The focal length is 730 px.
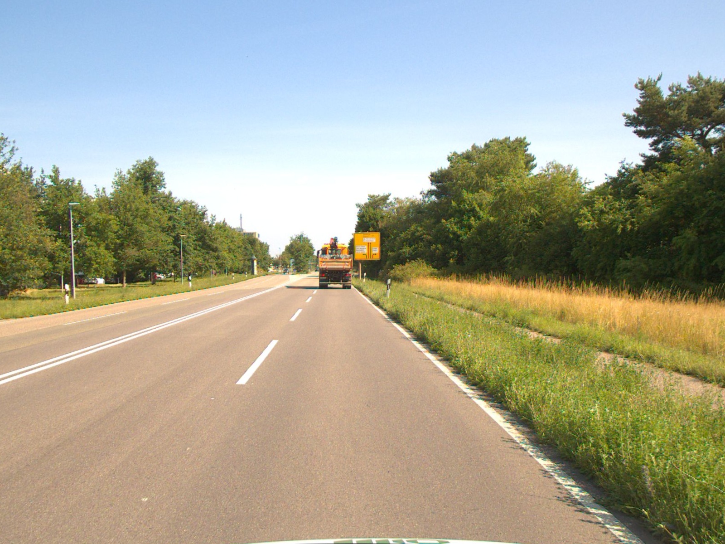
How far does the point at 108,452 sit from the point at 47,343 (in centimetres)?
989

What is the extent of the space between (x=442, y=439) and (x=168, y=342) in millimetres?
9279

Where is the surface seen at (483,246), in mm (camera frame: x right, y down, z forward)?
(10840, -2170, 65501)

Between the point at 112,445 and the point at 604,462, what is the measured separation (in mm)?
4014

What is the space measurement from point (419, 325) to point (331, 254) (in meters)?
42.1

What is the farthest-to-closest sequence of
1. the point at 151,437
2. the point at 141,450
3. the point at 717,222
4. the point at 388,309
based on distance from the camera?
the point at 717,222 → the point at 388,309 → the point at 151,437 → the point at 141,450

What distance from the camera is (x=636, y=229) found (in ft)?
160

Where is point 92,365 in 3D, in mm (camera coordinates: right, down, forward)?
(-4151, 1361, 11200)

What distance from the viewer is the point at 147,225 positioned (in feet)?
237

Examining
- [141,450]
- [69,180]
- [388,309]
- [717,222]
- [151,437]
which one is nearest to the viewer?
[141,450]

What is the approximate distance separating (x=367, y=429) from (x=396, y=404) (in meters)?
1.38

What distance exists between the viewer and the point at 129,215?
68757 millimetres

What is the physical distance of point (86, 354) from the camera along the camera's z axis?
1244 centimetres

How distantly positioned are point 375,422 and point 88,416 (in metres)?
2.97

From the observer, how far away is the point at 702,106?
48818 mm

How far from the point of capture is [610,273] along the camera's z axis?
48.8 meters

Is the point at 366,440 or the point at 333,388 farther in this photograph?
the point at 333,388

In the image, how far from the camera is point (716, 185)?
139ft

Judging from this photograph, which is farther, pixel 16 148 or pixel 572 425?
pixel 16 148

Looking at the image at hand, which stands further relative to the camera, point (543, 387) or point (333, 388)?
point (333, 388)

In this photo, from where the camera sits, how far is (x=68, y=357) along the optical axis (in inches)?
480

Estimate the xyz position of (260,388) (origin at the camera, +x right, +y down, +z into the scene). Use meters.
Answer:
(-1.29, 1.41, 9.23)

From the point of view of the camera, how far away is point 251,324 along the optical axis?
1951 centimetres
